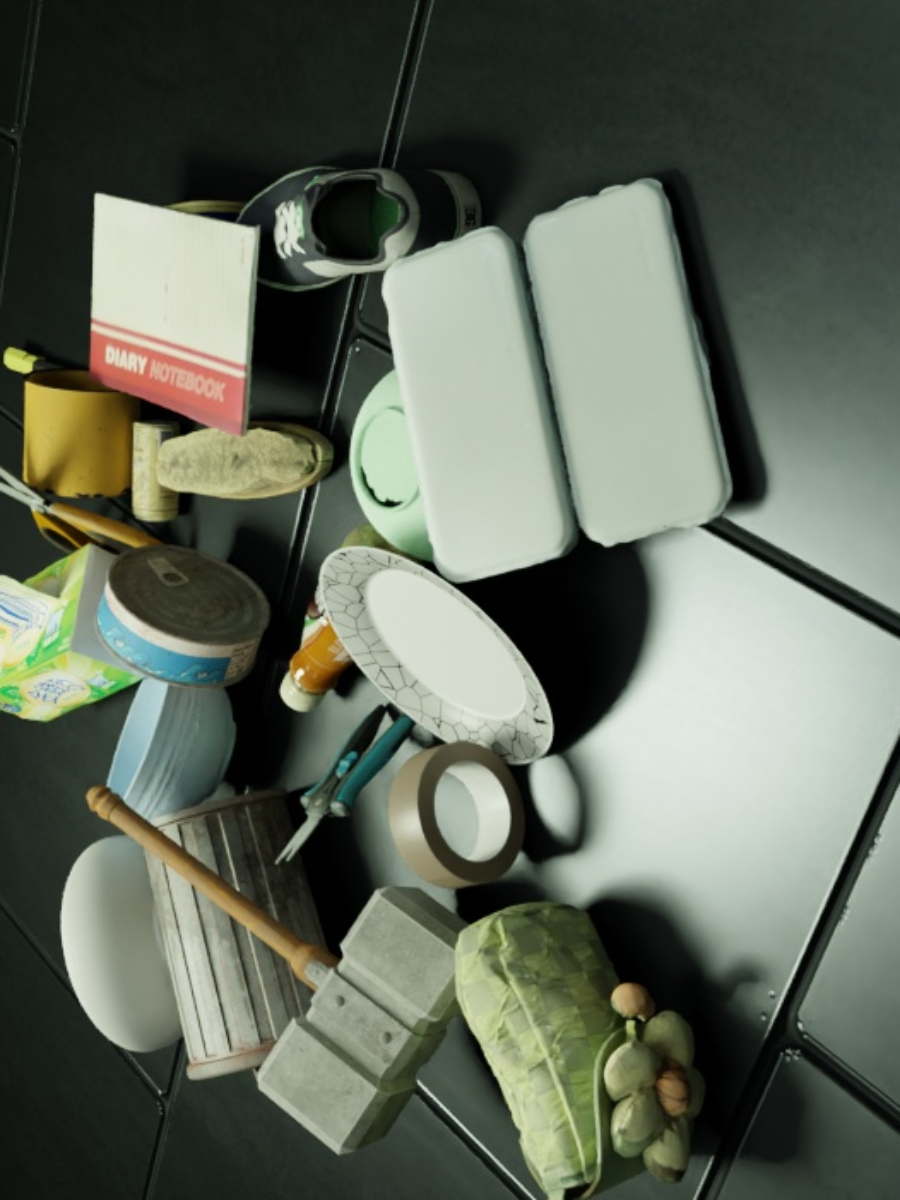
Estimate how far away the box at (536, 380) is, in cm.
92.7
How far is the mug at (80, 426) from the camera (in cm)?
134.1
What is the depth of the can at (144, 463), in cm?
130.5
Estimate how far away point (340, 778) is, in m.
1.09
